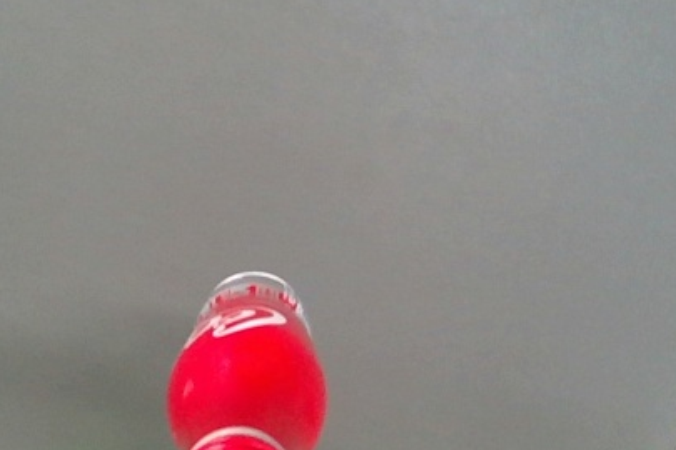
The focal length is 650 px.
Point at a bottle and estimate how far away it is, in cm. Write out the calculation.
Position in the image: (247, 392)
Endpoints: (171, 428), (321, 428)
Size in the image = 321 - 171 = 150 px
True size ≈ 4.5 cm
Depth = focal length * true size / size in the image = 650 * 4.5 / 150 = 19.5 cm
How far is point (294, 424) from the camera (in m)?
0.183
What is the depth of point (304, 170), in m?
0.545
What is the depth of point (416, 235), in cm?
55.8
